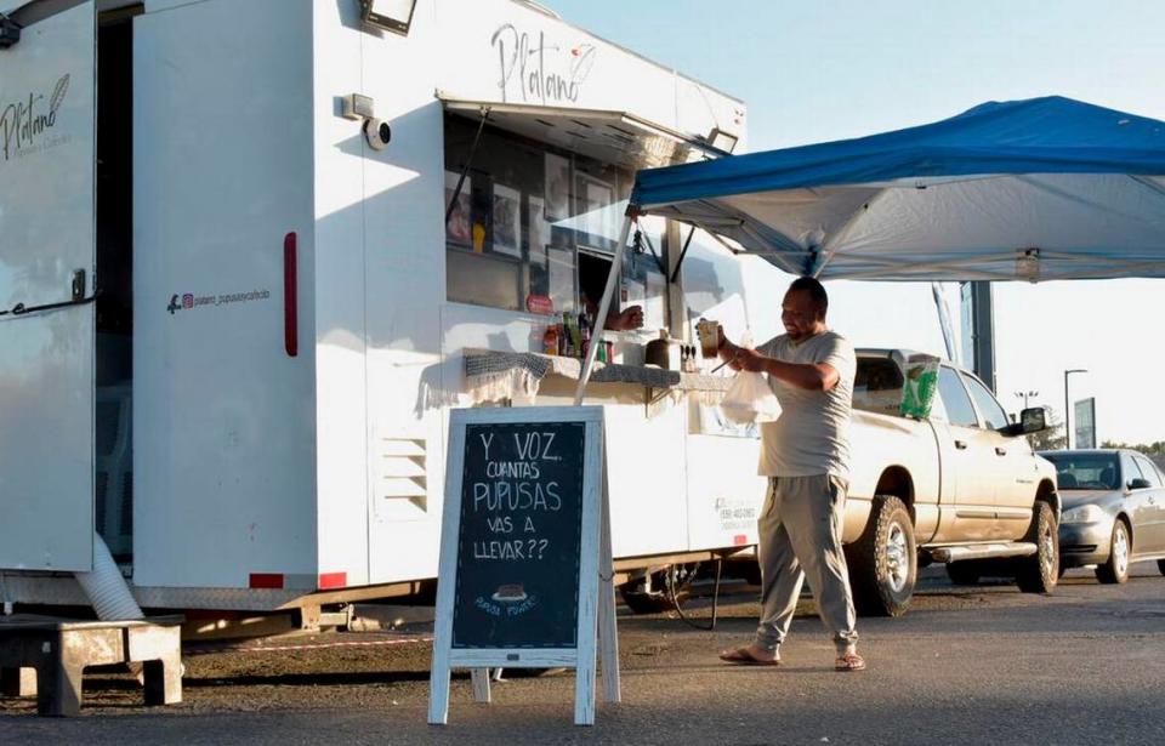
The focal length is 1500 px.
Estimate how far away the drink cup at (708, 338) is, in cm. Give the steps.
Edges: (705, 318), (712, 357)
Physical size ≈ 18.5 cm
Apparent size = √((712 − 705)² + (357 − 318)²) = 40 px
Depth = focal length × physical size / apparent size = 1500 × 18.5 / 40 = 693.8 cm
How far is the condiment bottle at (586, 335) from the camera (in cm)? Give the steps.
Edges: (582, 312), (584, 357)
Physical size ≈ 23.1 cm
Apparent size = √((584 − 582)² + (357 − 312)²) = 45 px
Depth = focal length × physical size / apparent size = 1500 × 23.1 / 45 = 770.0 cm
